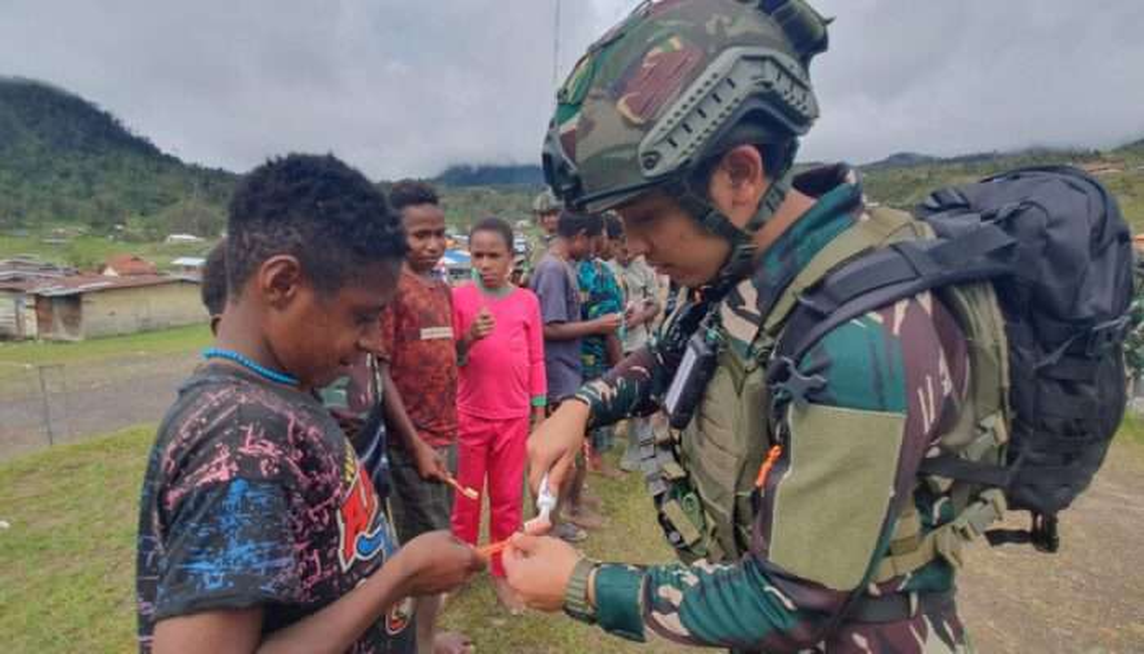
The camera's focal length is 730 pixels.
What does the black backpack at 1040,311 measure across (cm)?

35.3

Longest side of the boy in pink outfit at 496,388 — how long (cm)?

116.2

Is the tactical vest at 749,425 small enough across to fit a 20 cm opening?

no

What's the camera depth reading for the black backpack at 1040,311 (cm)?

78.7

